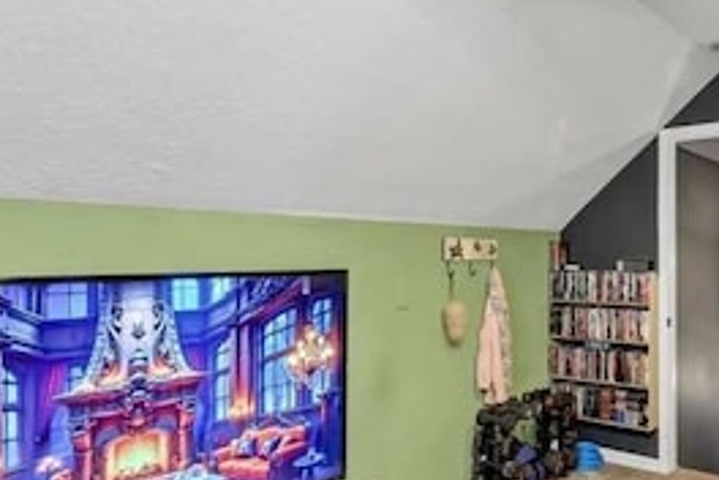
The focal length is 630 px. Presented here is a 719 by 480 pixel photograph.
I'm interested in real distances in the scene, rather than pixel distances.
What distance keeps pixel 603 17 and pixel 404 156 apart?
0.99 m

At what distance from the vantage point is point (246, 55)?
1.95m

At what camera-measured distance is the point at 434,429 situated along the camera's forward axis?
313 centimetres

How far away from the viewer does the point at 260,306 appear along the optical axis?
7.00ft

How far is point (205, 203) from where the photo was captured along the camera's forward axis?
2.40 meters

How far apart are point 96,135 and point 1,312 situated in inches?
20.6

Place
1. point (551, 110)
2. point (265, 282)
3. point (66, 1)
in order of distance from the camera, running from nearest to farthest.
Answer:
point (66, 1), point (265, 282), point (551, 110)

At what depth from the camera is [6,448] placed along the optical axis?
5.67 feet

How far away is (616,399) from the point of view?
3574mm

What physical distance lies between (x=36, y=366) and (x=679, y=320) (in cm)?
323

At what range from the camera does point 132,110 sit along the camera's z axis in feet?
6.44

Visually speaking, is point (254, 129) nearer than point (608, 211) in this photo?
Yes

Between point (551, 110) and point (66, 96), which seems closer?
point (66, 96)

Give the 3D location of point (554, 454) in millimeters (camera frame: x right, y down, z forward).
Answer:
(1129, 1223, 3442)

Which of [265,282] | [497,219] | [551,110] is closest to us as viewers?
[265,282]

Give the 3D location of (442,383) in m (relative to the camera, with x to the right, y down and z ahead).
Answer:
(0.45, 0.71, 3.17)

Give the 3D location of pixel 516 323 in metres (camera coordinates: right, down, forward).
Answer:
(0.94, 0.49, 3.59)

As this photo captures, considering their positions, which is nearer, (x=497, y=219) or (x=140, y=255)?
(x=140, y=255)

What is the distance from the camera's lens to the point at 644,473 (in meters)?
3.40

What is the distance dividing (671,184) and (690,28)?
1.04m

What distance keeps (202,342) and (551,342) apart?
247 centimetres

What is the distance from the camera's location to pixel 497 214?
337 cm

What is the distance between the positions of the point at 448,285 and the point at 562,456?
49.9 inches
